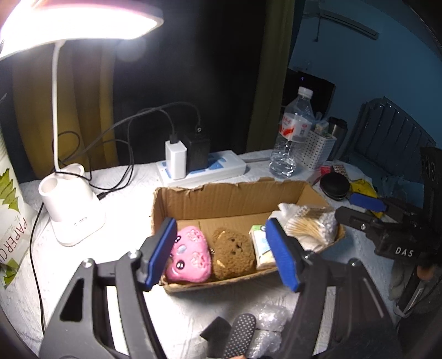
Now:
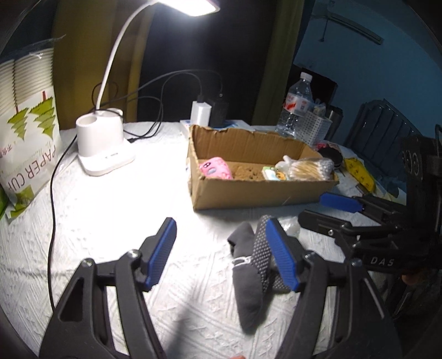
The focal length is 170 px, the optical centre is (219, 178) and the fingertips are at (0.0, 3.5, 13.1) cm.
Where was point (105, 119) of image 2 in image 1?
[66, 182]
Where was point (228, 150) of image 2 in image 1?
[208, 208]
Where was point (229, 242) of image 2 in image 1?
[202, 336]
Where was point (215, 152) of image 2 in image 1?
[192, 211]
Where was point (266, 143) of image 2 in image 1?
[257, 193]
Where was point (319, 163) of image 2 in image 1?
[321, 222]
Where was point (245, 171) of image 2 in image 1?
[226, 241]
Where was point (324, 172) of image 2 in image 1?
[328, 234]
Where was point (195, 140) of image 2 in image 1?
[164, 204]
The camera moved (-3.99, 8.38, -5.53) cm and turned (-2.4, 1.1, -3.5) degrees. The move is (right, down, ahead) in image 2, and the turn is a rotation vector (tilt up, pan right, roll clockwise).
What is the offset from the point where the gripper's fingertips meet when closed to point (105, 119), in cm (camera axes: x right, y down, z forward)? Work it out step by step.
In image 1: (66, 182)
Lens distortion: too large to triangulate
Depth by eye ≈ 22.2 cm
Right of the camera ≈ -19.0 cm
Down from the camera ≈ -9.7 cm
From the fingertips = (right, down, depth) - fingertips = (-19.0, -9.7, 22.2) - (0.0, 3.5, 13.1) = (-19.0, -13.2, 9.1) cm
Would the fingertips close on that exact spot? no
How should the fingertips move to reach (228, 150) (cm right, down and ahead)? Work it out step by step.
In image 1: (208, 208)
Lens distortion: small
Without the rotation = (208, 208) rotated by (2.4, -1.1, 3.5) degrees = (203, 200)
Shift in y = 200 - 150 = 50 px
Pixels from centre = 200 - 178 = 22 px
Depth = (focal length * move down - pixels from centre * move ahead) / shift = (170 * 8.38 - 22 * (-5.53)) / 50 = (1424.6 - (-121.66)) / 50 = 1546.26 / 50 = 30.9 cm
Right of the camera = (x - centre x) * depth / focal length = (228 - 219) * 30.9 / 170 = 1.6 cm
Down from the camera = (y - centre y) * depth / focal length = (150 - 178) * 30.9 / 170 = -5.1 cm
From the fingertips = (right, down, depth) - fingertips = (1.6, -5.1, 30.9) - (0.0, 3.5, 13.1) = (1.6, -8.6, 17.8) cm
Would the fingertips close on that exact spot? no
